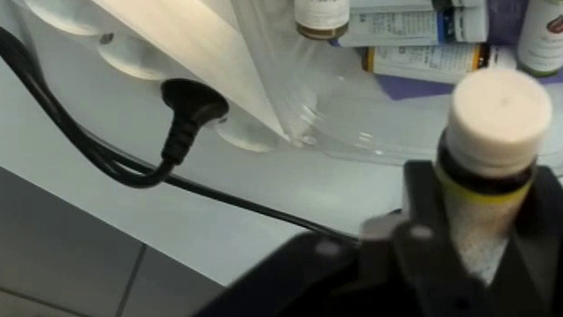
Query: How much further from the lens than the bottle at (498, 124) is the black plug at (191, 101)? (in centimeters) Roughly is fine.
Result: About 24 cm
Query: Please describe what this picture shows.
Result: A gripper holds a small bottle above a surface on which there are a power strip with a plug in it and a clear container of other small bottles.
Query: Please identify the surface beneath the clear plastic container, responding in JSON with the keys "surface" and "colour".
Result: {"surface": "tabletop", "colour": "white"}
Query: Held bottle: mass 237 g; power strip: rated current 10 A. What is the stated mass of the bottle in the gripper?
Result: 237 g
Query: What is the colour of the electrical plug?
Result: Black
